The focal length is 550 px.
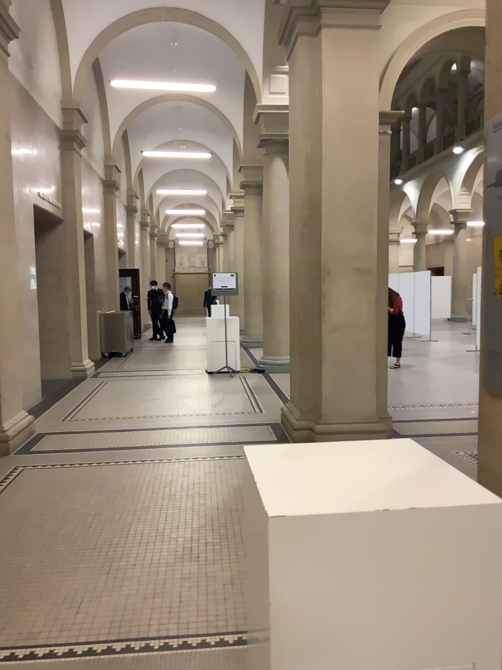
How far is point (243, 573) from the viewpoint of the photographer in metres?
1.70

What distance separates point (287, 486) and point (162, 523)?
2.34 m

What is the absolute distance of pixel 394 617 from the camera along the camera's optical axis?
1.37 meters

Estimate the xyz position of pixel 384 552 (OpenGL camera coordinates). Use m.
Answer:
(0.33, -0.55, -1.35)

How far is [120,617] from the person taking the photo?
258 centimetres

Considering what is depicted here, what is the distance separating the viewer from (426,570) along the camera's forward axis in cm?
137

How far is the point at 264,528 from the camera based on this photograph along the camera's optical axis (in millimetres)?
1515

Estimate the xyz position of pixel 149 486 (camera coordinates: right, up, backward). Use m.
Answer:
(-0.77, -1.21, -4.22)

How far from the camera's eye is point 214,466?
15.4 feet

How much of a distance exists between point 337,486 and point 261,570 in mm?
356

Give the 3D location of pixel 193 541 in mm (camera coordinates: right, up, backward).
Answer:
(-337, -1278, -3316)

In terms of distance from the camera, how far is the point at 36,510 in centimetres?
381

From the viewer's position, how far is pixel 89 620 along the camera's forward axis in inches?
101

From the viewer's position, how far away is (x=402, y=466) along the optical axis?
1646 mm
